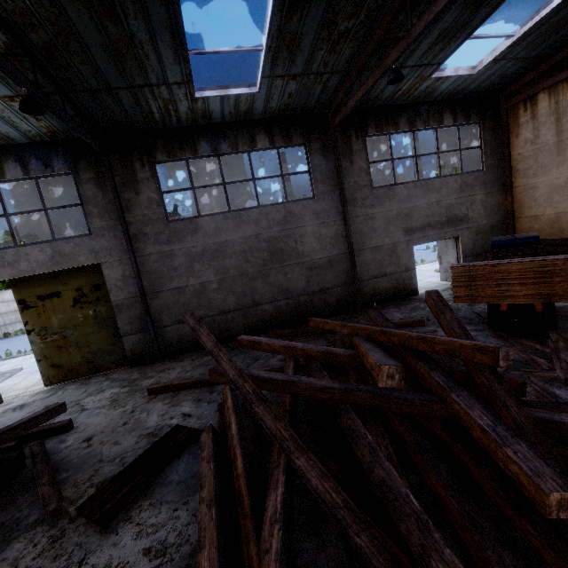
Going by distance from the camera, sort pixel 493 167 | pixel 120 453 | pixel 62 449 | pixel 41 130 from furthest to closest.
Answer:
pixel 493 167 > pixel 41 130 > pixel 62 449 > pixel 120 453

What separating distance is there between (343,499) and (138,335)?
9362 mm

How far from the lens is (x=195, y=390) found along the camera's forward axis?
7625mm

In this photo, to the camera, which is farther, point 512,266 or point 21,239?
point 21,239

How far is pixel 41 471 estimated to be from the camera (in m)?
5.12

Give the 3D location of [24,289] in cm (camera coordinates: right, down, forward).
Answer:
(-866, 19, 947)

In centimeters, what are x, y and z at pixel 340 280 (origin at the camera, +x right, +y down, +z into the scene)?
(231, -16, 1166)

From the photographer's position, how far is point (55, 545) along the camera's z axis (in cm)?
388

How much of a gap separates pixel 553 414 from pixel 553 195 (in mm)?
12166

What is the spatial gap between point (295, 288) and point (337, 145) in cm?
568

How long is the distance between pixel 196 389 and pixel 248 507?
466 cm

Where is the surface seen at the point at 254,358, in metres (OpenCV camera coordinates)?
(-0.94, 2.37, 8.96)

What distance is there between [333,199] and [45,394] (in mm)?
12127

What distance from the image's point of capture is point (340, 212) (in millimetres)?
11336

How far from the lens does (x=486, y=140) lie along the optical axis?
12438 mm

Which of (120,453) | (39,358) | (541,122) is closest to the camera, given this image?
(120,453)

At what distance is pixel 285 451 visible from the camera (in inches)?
134

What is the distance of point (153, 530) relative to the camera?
383 cm

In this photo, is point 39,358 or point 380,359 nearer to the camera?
point 380,359

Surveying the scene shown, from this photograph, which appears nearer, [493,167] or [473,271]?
[473,271]

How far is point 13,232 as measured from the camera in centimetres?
909

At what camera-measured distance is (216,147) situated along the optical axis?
1007 cm

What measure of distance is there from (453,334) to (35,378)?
14.8m
